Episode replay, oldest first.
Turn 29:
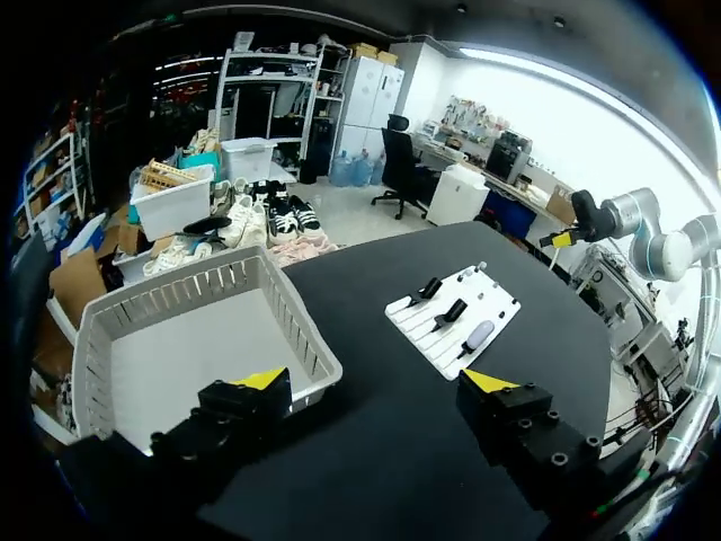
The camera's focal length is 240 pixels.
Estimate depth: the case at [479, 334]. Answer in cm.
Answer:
about 31.9 centimeters
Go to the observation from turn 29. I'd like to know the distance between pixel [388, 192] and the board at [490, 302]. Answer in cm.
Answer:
about 271.2 centimeters
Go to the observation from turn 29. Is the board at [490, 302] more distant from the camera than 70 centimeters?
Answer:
nope
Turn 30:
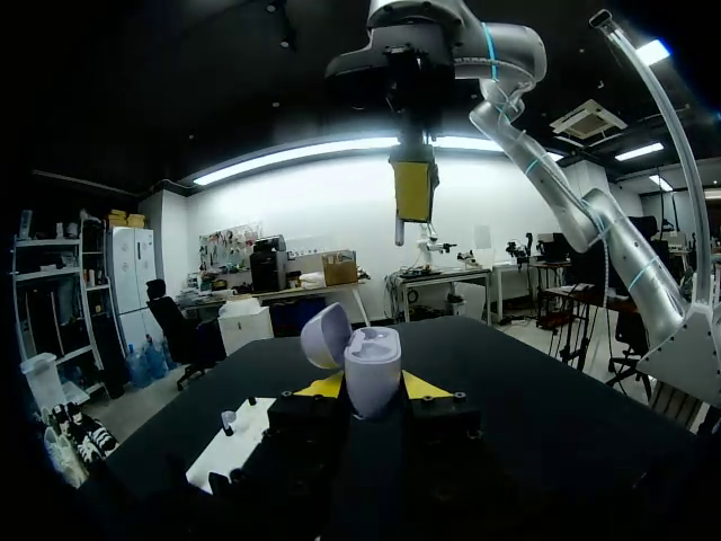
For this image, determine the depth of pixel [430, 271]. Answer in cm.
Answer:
about 250.9 centimeters
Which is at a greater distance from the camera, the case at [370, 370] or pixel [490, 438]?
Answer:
pixel [490, 438]
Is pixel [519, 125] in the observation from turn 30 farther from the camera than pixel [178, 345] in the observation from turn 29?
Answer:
yep
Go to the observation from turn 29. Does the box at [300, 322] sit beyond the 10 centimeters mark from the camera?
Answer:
yep
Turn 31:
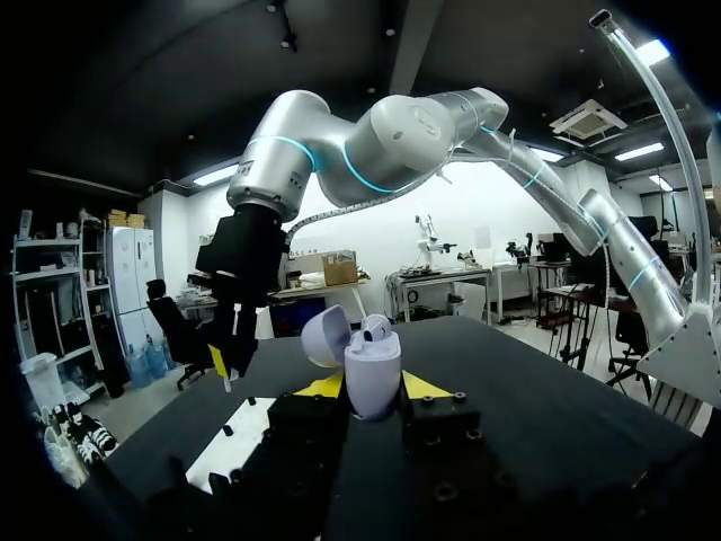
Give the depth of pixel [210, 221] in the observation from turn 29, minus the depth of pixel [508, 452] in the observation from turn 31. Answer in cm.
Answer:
50.0 centimeters
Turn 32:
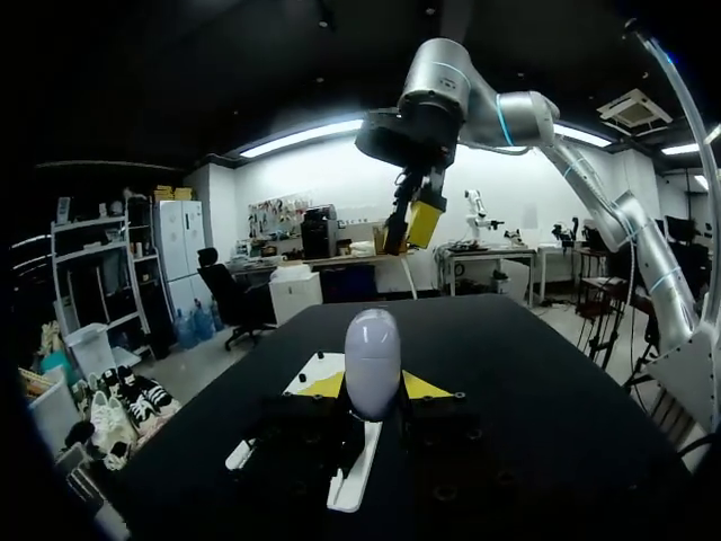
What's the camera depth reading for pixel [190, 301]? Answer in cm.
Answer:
about 250.1 centimeters
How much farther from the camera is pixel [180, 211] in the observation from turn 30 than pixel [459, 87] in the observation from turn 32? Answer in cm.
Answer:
257.9 centimeters
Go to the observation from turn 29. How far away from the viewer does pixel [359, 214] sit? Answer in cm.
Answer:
about 240.2 centimeters
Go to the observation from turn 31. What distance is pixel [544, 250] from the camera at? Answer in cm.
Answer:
about 230.2 centimeters
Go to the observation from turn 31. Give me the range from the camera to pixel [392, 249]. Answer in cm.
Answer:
about 308.3 centimeters
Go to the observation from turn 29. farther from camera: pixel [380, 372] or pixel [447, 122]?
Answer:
pixel [447, 122]
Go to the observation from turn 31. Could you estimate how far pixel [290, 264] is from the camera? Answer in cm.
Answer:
about 282.4 centimeters
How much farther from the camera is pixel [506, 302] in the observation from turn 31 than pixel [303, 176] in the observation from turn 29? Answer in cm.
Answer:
43.6 centimeters
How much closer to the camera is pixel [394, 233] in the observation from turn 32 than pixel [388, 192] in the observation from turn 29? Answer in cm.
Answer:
261.8 centimeters
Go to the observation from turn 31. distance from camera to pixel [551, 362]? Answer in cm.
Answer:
about 30.8 centimeters
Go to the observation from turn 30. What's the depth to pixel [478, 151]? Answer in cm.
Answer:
about 312.0 centimeters
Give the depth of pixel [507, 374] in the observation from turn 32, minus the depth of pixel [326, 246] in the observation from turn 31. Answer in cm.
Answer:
-273.2 centimeters
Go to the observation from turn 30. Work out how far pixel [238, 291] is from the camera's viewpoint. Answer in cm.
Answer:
about 288.7 centimeters
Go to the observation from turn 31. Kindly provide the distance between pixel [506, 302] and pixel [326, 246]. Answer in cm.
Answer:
about 272.4 centimeters
